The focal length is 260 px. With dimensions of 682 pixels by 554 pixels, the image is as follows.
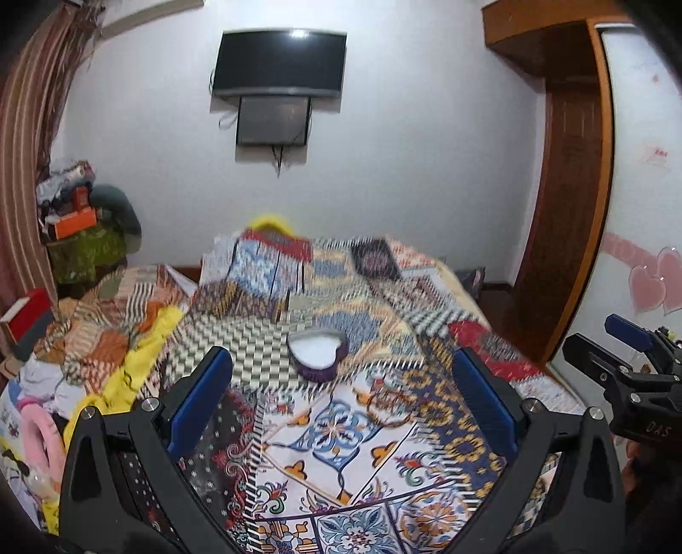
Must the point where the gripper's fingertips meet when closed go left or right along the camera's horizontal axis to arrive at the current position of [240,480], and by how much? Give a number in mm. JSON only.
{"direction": "left", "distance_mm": 109}

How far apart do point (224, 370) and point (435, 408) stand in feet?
0.91

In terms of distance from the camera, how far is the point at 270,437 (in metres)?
0.26

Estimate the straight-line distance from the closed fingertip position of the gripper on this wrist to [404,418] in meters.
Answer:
0.21

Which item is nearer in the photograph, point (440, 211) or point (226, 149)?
point (226, 149)

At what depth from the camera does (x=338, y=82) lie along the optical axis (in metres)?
1.19

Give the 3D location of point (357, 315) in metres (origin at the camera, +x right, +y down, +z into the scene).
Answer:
(0.032, 0.083, 0.525)

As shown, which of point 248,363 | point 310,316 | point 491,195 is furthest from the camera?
point 491,195

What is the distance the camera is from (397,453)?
21.7 cm

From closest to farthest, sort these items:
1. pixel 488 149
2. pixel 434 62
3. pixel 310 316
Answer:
pixel 310 316 → pixel 434 62 → pixel 488 149

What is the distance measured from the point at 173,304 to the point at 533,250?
2479mm

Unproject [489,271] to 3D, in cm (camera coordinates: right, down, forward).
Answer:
(129.9, -2.6, 204.3)

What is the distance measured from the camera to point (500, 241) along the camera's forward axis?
6.317 ft

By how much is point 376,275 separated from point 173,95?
1.58m

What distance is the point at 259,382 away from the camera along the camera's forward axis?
14.23 inches

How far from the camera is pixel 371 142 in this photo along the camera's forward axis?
4.705 ft

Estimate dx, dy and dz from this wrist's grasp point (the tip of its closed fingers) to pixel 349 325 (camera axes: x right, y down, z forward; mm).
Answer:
(15, 63, 362)

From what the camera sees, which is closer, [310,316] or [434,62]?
[310,316]

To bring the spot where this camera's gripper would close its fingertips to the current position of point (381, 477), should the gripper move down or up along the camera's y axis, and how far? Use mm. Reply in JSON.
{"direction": "down", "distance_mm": 152}

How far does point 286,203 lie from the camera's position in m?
1.51

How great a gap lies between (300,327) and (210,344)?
0.17 meters

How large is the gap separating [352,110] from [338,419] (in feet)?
5.11

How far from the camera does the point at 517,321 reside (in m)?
1.71

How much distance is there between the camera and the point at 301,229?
1.60 meters

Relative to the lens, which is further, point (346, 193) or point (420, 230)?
point (420, 230)

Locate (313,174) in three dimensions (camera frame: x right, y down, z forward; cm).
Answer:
(-16.8, -58.8, 146.3)

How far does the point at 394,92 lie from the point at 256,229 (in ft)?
3.98
